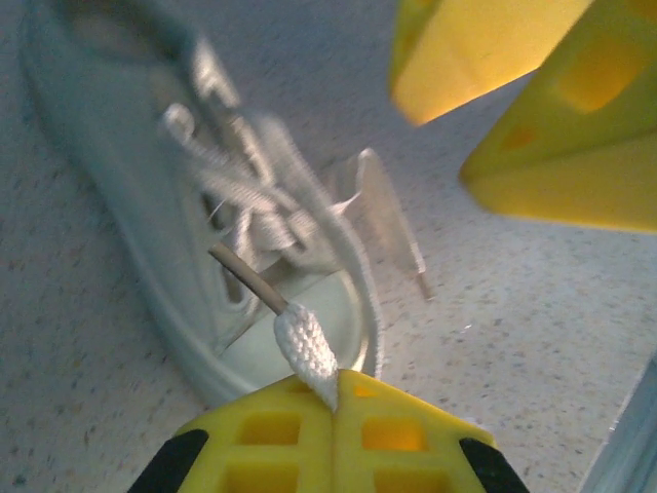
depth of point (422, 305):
24.6cm
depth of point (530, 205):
7.3cm
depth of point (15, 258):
18.8cm
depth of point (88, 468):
16.5cm
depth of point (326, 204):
17.0cm
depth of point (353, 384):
8.1cm
